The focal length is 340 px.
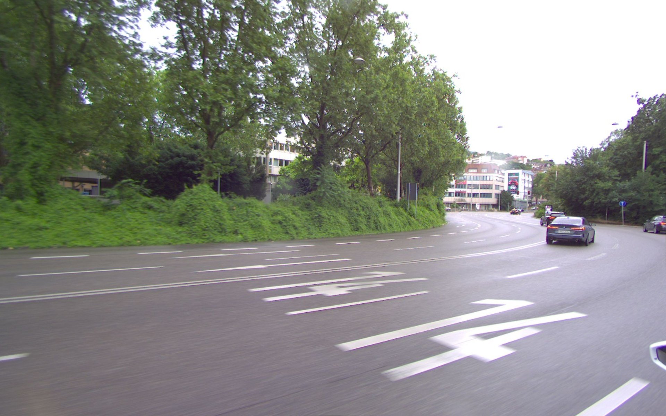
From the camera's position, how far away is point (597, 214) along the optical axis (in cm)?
5339

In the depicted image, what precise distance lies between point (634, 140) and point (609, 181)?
643 cm

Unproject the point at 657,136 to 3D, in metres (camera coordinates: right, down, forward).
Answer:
(54.96, -12.12, 58.24)

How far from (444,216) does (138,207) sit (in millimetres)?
39326

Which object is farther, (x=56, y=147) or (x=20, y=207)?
(x=56, y=147)

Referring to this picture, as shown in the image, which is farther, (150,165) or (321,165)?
(150,165)

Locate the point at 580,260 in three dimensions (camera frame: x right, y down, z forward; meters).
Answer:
(7.91, 1.54, 11.03)

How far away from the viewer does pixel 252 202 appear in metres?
20.7

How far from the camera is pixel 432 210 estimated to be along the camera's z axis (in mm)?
38187

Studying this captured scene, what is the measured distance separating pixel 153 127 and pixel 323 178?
32.8 m

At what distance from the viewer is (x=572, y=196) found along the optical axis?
180ft

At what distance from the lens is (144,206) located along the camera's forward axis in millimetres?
18453

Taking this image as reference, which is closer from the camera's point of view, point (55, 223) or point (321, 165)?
point (55, 223)

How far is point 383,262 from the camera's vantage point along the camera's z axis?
9.97 metres

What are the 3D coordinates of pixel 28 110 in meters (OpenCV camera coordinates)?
(-15.05, -4.72, 16.73)

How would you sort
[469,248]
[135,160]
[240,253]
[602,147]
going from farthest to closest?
[602,147] > [135,160] > [469,248] > [240,253]

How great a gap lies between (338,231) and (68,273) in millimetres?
16118

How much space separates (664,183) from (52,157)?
6894 centimetres

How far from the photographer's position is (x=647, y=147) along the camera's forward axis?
5125cm

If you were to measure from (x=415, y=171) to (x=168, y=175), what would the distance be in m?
31.6

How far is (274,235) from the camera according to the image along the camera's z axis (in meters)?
19.8

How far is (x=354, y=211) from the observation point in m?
25.4

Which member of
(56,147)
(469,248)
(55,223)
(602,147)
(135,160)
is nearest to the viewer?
(469,248)
